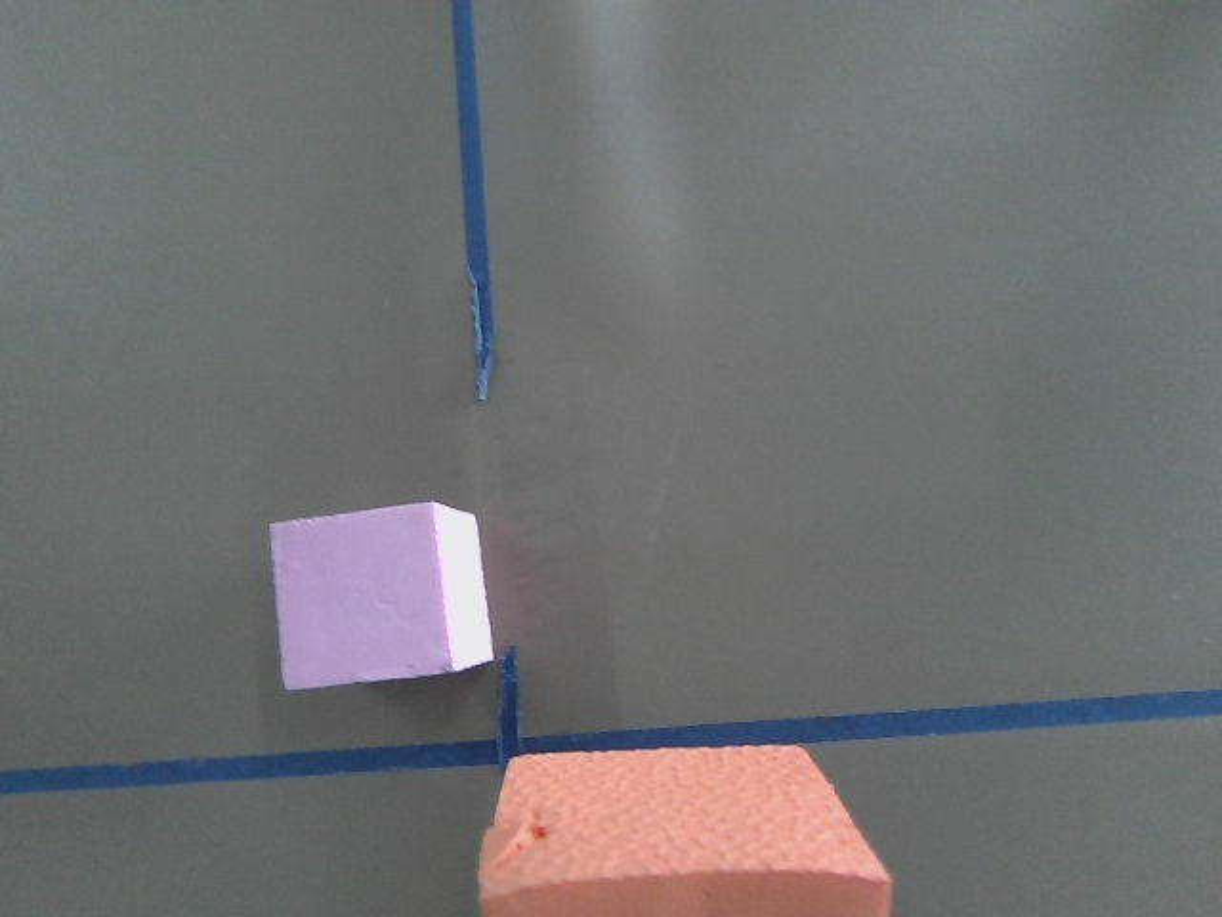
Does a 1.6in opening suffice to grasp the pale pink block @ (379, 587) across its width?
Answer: No.
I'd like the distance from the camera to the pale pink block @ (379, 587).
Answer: 31.6cm.
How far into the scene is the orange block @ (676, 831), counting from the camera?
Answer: It's 15.4cm away.
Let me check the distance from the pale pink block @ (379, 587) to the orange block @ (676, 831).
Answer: About 18.9cm apart.
